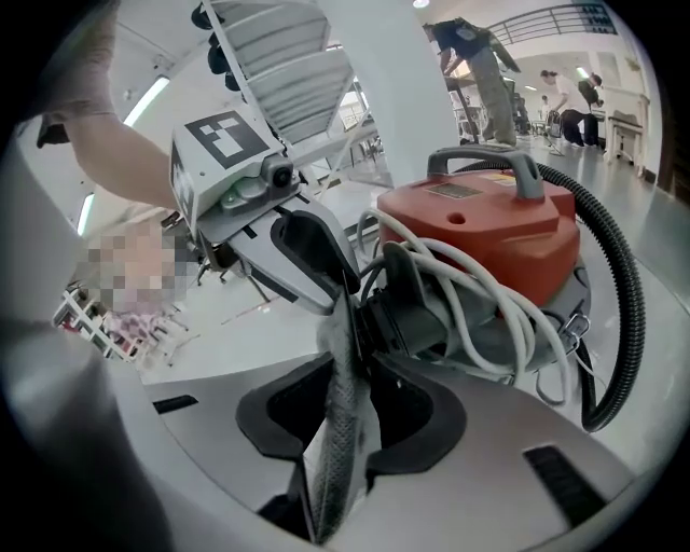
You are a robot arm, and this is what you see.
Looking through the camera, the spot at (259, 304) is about 36.5 in away.
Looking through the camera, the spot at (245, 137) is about 4.0 in away.
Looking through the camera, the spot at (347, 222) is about 34.1 in away.
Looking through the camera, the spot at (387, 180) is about 46.2 in away.
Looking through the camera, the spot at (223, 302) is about 45.9 in away.
